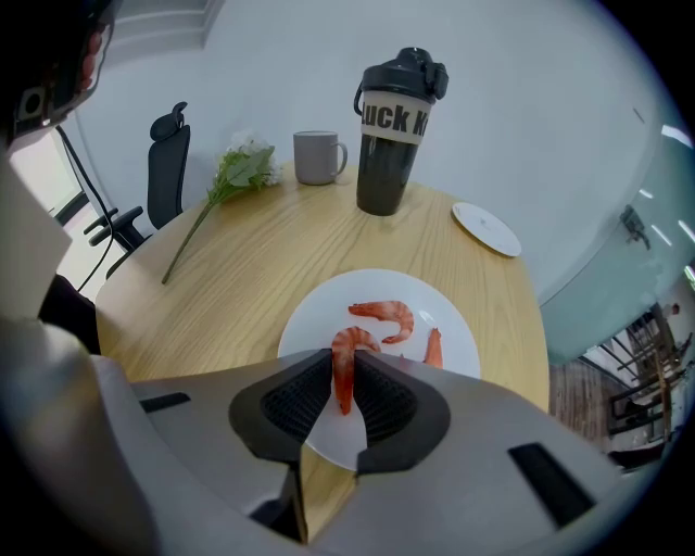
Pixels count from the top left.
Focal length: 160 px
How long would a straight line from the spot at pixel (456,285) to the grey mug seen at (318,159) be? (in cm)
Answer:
Looks like 28.9 cm.
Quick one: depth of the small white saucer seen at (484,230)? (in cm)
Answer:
The depth is 24.6 cm.
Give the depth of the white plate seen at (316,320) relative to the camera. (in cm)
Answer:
Roughly 12.3 cm.
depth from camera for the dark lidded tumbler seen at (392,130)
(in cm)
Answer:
Around 14.1 cm.
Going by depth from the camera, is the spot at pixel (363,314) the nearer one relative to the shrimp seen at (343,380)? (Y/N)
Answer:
N
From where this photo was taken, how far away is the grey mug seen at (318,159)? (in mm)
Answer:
The grey mug seen at (318,159) sits about 252 mm away.
